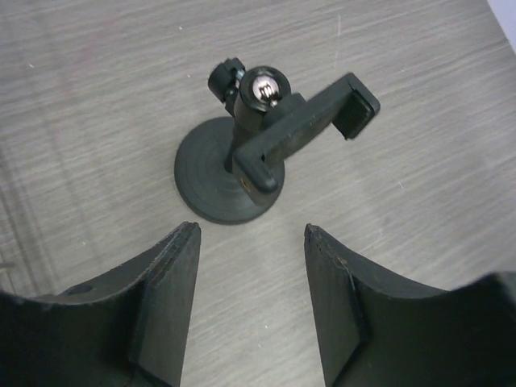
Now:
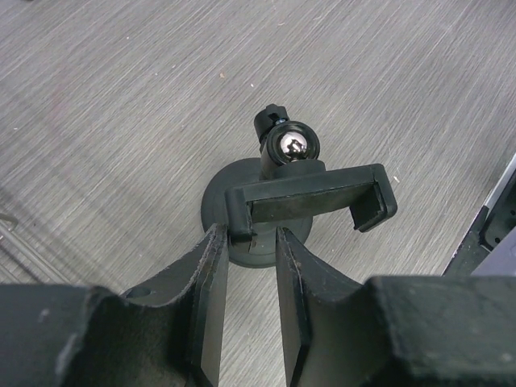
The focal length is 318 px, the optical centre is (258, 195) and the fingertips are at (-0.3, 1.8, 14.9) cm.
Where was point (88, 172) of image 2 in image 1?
[76, 140]
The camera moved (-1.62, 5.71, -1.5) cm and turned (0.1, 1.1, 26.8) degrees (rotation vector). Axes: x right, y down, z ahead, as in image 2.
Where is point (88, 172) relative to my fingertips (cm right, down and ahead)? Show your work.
In image 1: (76, 140)
Lens distortion: small
Without the rotation = (76, 140) rotated by (-0.1, -1.1, -26.8) degrees = (63, 230)
Disparity in y = 230 - 172 = 58 px
Pixels from centre = 230 - 195 = 35 px
Depth = (focal length * move down - pixels from centre * move ahead) / disparity = (318 * 5.71 - 35 * (-1.5)) / 58 = (1815.78 - (-52.5)) / 58 = 1868.28 / 58 = 32.2 cm
Right of the camera ~ -17.5 cm
Down from the camera ~ -2.3 cm
From the fingertips = (right, down, depth) - fingertips = (-17.5, -2.3, 32.2) - (-0.3, 1.8, 14.9) = (-17.2, -4.1, 17.3) cm
Between the fingers? no
